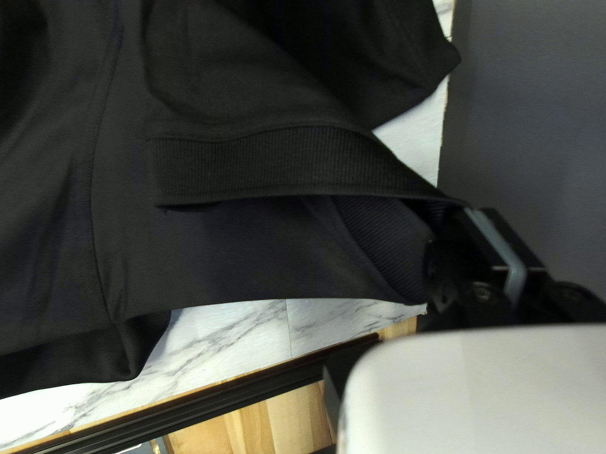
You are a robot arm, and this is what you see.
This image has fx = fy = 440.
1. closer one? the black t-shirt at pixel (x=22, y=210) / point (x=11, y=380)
the black t-shirt at pixel (x=22, y=210)
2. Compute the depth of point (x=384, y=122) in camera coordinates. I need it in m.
0.352 m
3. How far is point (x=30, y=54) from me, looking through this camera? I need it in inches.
10.0 in
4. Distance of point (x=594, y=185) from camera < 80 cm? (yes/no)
yes
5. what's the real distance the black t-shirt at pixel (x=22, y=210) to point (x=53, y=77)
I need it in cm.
8.2 cm
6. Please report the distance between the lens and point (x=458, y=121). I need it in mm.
397 mm
